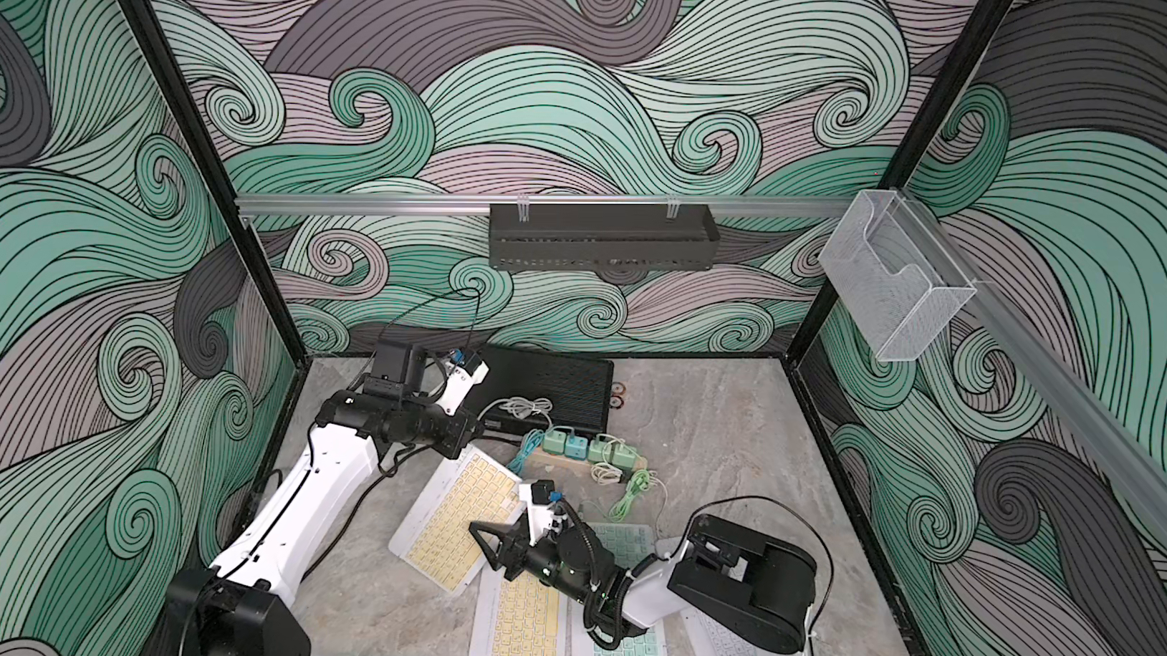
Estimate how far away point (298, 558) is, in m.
0.459
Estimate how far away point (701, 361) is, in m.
1.247
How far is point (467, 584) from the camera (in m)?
0.857
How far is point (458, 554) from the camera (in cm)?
85.1
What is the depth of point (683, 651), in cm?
81.7
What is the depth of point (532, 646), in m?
0.818
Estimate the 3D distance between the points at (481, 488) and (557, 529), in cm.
13.8
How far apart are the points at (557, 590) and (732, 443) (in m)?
0.539
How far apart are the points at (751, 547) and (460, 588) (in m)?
0.499
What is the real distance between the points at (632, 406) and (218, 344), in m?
0.833
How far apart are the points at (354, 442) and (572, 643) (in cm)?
51.3
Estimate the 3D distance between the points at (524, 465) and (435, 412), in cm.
36.7
